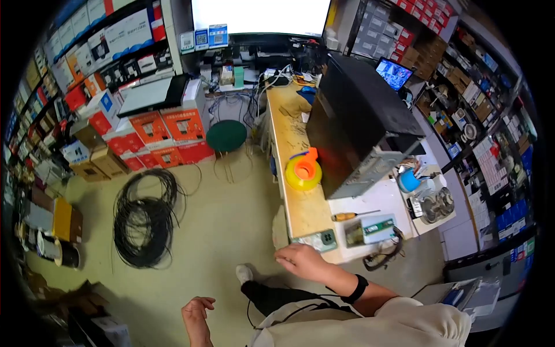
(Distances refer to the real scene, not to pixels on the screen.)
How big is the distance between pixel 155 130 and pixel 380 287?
1.425 metres

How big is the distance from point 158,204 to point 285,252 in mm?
1299

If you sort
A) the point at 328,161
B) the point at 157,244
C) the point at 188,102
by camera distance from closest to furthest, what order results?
the point at 328,161
the point at 188,102
the point at 157,244

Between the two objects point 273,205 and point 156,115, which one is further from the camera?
point 273,205

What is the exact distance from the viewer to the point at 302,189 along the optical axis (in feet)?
2.241

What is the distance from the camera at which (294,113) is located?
32.91 inches

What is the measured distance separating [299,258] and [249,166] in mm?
1262

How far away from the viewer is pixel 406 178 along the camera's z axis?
68.2 centimetres

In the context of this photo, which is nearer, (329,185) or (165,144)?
(329,185)

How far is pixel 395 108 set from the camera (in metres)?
0.357

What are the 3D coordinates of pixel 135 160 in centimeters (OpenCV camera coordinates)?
(-125.7, -18.4, 126.6)

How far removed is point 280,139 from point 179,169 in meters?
1.104

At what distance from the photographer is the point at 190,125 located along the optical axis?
1060 millimetres

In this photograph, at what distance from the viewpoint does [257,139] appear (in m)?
1.272

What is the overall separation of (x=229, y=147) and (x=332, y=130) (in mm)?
803

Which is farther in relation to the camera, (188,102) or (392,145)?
(188,102)

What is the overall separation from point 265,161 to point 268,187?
0.247 metres

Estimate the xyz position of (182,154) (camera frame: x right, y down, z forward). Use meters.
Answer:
(-0.751, -0.224, 1.327)

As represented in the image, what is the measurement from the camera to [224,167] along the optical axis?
1.470 metres

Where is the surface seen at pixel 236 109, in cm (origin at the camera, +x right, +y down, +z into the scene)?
(-28.5, -56.6, 130.6)

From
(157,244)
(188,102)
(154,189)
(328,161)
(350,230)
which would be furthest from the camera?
(154,189)

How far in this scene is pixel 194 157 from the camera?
1438 mm

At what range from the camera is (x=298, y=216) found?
0.634 meters
